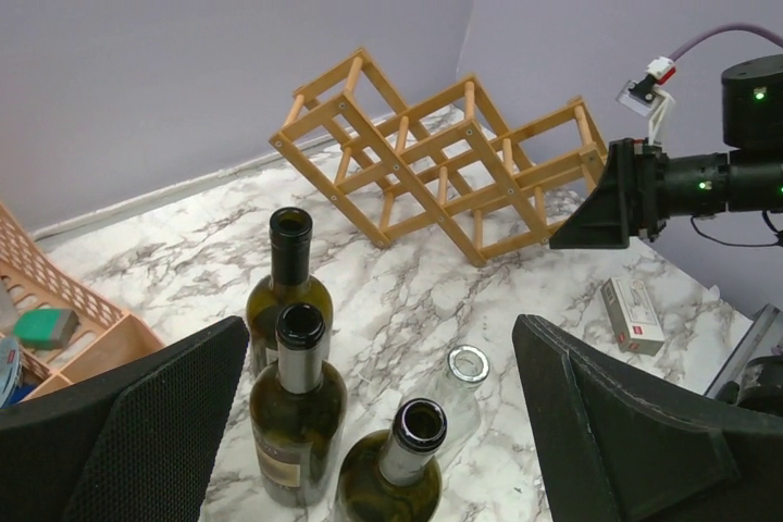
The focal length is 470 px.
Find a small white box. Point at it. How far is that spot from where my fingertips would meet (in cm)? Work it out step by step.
Where the fingertips would meet: pixel (379, 326), depth ≈ 14.9 cm
Small white box: pixel (630, 309), depth ≈ 68.1 cm
Forward = object depth - fingertip depth = 68.1 - 14.9 = 53.2 cm
Right of the fingertips ≈ 33.9 cm
Down from the fingertips ≈ 4.3 cm
Distance = √(forward² + right² + down²) = √(53.2² + 33.9² + 4.3²) = 63.2 cm
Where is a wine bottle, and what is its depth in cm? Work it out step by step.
Pixel: (287, 287)
Edges: (250, 294), (325, 287)
Size in pixels = √((325 - 250)² + (294 - 287)²) = 75 px
Actual size ≈ 6.1 cm
Distance = focal length × actual size / size in pixels = 470 × 6.1 / 75 = 38.2 cm
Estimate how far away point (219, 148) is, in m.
0.751
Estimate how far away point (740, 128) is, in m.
0.383
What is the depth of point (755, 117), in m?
0.374
